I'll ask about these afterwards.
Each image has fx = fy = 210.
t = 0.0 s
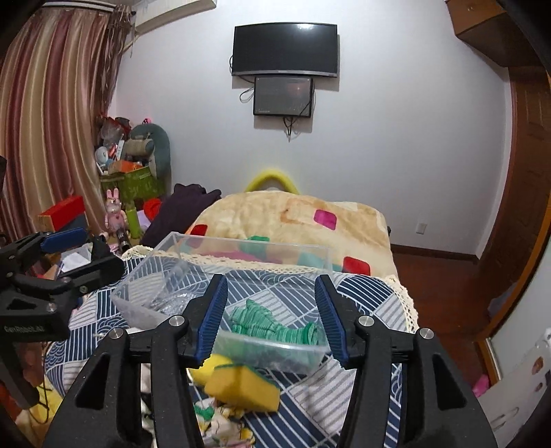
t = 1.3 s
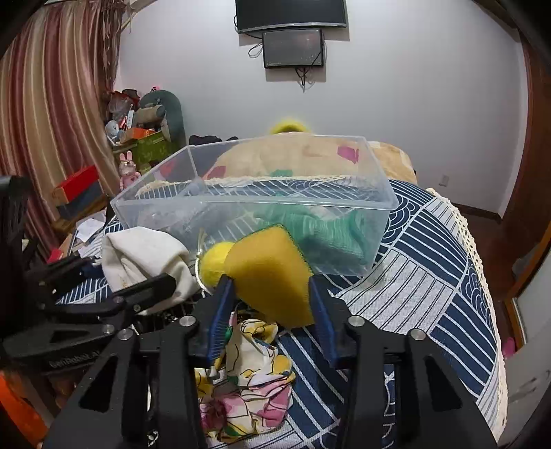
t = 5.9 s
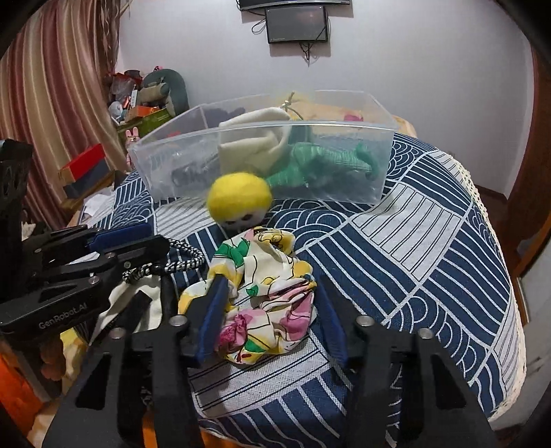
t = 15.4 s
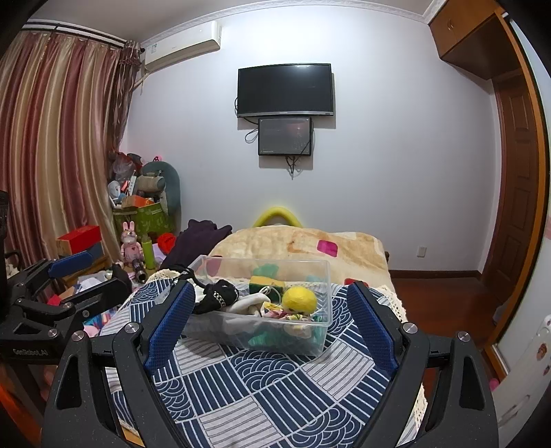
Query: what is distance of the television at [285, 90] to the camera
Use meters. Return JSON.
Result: {"value_m": 1.320}
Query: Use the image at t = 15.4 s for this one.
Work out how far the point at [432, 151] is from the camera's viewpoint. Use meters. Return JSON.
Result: {"value_m": 1.237}
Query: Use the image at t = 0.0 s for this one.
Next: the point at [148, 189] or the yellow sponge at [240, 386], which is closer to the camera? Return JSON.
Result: {"value": "yellow sponge at [240, 386]"}
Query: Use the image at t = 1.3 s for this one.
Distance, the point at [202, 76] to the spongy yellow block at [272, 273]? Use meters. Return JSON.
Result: {"value_m": 1.754}
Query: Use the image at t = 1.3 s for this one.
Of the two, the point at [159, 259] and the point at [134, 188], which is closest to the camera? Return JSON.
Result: {"value": "point at [159, 259]"}
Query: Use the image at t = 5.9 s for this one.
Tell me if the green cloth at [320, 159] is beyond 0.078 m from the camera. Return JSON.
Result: {"value": true}
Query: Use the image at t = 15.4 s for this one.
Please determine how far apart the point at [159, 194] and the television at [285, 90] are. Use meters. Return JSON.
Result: {"value_m": 1.342}
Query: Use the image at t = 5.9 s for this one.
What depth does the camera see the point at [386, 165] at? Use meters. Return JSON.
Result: {"value_m": 0.135}
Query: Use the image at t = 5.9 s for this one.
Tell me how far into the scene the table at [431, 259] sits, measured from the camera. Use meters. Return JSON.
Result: {"value_m": 0.115}
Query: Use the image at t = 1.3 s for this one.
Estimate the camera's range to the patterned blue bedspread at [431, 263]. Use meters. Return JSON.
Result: {"value_m": 0.140}
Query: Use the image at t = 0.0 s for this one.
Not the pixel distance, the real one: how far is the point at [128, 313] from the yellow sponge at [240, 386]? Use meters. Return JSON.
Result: {"value_m": 0.170}
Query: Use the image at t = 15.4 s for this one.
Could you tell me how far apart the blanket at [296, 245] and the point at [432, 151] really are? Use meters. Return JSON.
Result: {"value_m": 1.417}
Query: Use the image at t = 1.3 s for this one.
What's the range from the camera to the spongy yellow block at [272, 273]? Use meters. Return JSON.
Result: {"value_m": 0.100}
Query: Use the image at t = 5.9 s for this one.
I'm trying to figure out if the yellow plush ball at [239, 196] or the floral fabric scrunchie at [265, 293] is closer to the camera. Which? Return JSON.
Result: {"value": "floral fabric scrunchie"}
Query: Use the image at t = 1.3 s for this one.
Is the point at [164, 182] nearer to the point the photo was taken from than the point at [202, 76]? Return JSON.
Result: {"value": true}
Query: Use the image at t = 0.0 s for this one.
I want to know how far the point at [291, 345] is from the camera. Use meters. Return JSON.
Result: {"value_m": 0.159}
